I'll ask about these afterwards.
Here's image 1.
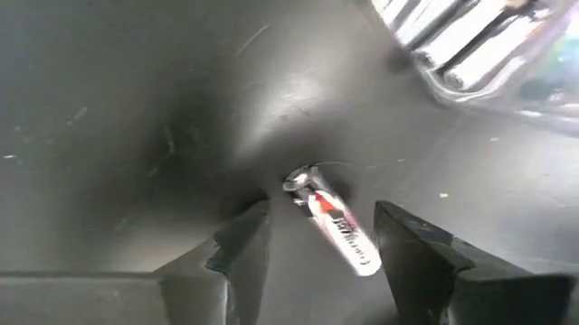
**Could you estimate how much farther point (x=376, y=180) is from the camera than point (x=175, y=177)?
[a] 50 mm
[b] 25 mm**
b

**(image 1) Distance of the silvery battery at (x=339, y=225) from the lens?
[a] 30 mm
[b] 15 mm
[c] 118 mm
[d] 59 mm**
c

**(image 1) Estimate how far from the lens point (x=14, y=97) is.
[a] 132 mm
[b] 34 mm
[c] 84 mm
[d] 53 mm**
c

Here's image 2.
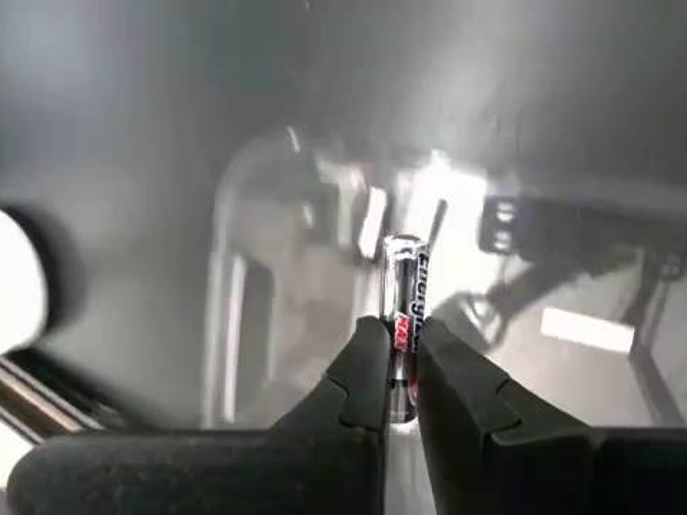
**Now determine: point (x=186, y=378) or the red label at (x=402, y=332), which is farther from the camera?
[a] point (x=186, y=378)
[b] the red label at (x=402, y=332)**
a

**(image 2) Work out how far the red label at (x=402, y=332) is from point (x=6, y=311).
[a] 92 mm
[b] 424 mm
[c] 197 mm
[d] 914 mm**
b

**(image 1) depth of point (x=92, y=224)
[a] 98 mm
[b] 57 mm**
a

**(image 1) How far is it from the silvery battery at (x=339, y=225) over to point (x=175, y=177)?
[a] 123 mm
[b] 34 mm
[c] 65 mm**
c

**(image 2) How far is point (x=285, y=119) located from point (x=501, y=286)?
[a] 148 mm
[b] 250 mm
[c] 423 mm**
a

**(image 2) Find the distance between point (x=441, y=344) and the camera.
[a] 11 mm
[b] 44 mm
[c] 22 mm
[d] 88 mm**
d

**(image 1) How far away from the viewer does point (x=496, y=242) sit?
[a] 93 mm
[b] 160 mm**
b

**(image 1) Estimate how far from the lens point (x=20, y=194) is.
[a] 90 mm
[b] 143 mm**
a

